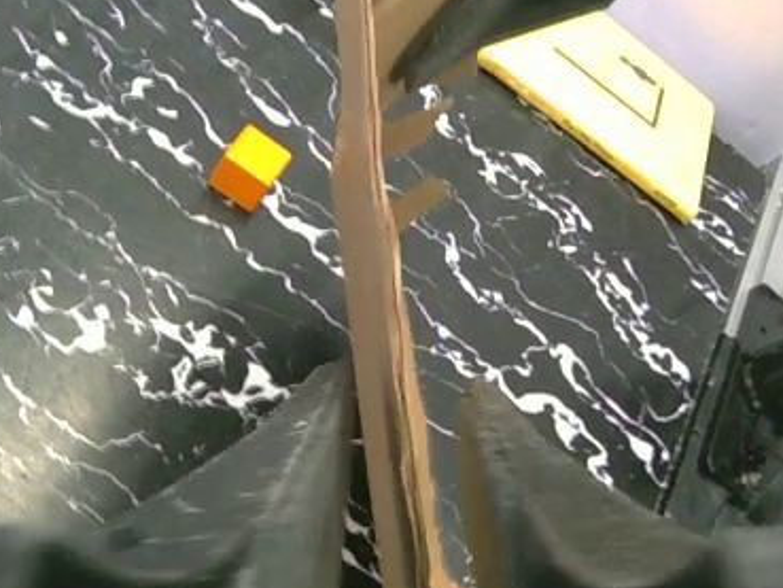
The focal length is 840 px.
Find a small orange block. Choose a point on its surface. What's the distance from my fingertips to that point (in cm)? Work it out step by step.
Where the fingertips would meet: pixel (400, 391), depth ≈ 14.9 cm
Small orange block: pixel (253, 162), depth ≈ 44.1 cm
Forward = object depth - fingertip depth = 44.1 - 14.9 = 29.2 cm
Right of the fingertips ≈ -8.1 cm
Down from the fingertips ≈ -8.4 cm
Straight-line distance = √(forward² + right² + down²) = √(29.2² + (-8.1)² + (-8.4)²) = 31.4 cm
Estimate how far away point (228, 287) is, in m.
0.435
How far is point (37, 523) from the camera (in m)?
0.341
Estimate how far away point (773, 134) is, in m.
0.795
